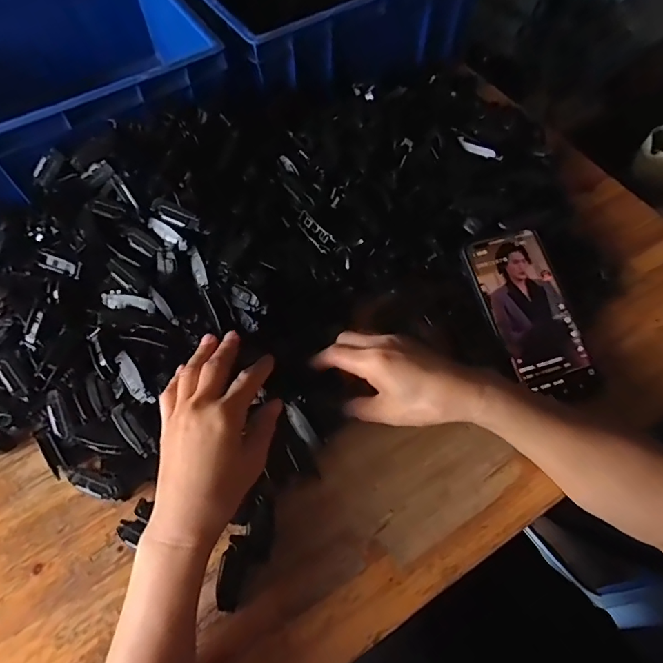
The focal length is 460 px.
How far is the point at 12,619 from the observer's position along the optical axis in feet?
1.078

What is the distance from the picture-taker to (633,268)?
1.570ft

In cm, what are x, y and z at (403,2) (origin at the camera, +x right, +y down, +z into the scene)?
(8.1, -37.2, 51.9)

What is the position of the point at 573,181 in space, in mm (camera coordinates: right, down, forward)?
(271, -168, 513)

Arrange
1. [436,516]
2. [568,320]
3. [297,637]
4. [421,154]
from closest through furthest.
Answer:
[297,637], [436,516], [568,320], [421,154]

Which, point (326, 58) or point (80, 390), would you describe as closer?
point (80, 390)

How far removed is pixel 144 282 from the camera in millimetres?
401

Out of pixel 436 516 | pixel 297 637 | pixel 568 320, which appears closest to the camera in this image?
pixel 297 637

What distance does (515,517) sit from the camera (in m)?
0.359

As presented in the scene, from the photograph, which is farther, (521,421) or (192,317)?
(192,317)

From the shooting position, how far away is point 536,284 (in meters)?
0.423

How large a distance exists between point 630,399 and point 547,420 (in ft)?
0.413

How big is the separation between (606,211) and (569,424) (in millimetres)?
295

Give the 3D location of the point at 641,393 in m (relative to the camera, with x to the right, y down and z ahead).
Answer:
(0.272, 0.055, 0.402)

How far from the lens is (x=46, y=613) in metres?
0.331

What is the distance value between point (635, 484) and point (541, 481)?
0.209 feet

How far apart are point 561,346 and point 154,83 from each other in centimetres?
45.9

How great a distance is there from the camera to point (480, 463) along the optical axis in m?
0.379

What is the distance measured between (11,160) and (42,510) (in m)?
0.313

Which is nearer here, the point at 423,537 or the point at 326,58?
the point at 423,537

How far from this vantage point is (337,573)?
341 millimetres

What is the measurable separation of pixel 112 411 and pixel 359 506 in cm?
21.2

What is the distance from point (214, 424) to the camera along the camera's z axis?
30.2 cm
